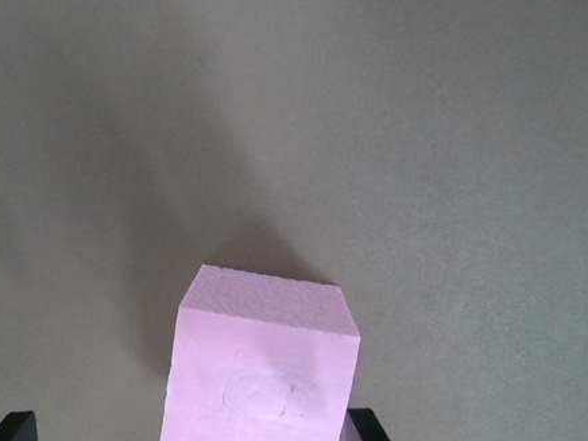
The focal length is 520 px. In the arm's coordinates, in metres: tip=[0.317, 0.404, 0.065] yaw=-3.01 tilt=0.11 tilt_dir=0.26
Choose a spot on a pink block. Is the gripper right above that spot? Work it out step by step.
Pink block: pixel (266, 344)
Where the gripper would land: (194, 408)
Gap right in the picture ≈ 0.023 m
Gap up in the picture ≈ 0.022 m
Picture right, in the arm's axes = (cos(yaw), sin(yaw)) = (cos(-3.01), sin(-3.01)) = (-0.991, -0.131)
Picture up, in the arm's axes = (-sin(yaw), cos(yaw)) = (0.131, -0.991)
Move = gap right · picture right + gap up · picture up = 0.023 · (-0.991, -0.131) + 0.022 · (0.131, -0.991) = (-0.020, -0.025) m
Target = tip + move = (0.317, 0.404) + (-0.020, -0.025) = (0.297, 0.379) m
Distance to move = √((-0.020)² + (-0.025)²) = 0.032 m
Lined up (within 0.02 m)? 0.032 ≥ 0.02, so no
